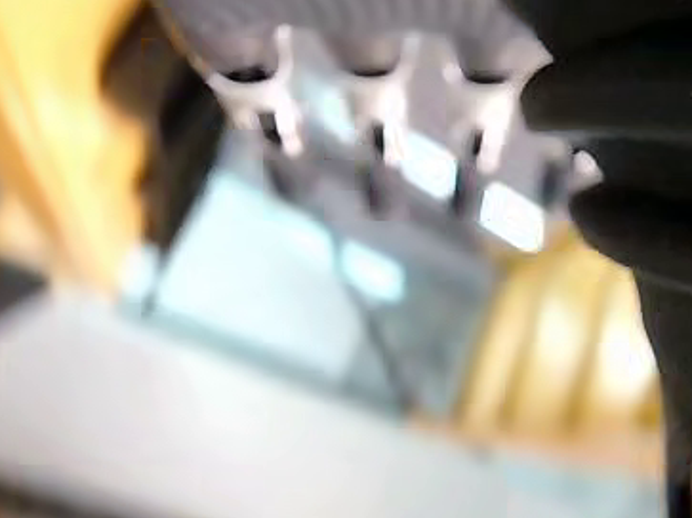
Q1. Quick one: depth of pixel (x=483, y=16) (cm)?
A1. 9.7

Q2. Estimate how far from the lens pixel (x=616, y=157) is. Give it in cm.
A2. 6.4

Q3. Pixel (x=643, y=179) closer than 4 centimeters to the lens? (Y/N)
A3. N.

Q4. Is the distance from the camera to pixel (x=677, y=343) greater than the distance to pixel (x=374, y=4)? (Y/N)
A4. N.

Q5. From the camera, how far is pixel (x=679, y=338) (cm)?
A5. 6.3

Q6. distance pixel (x=483, y=16) and pixel (x=643, y=179)
Give it in cm.
A6. 4.7

Q7. How far is it from pixel (x=677, y=343) over to pixel (x=616, y=157) (cm)?
A7. 2.3

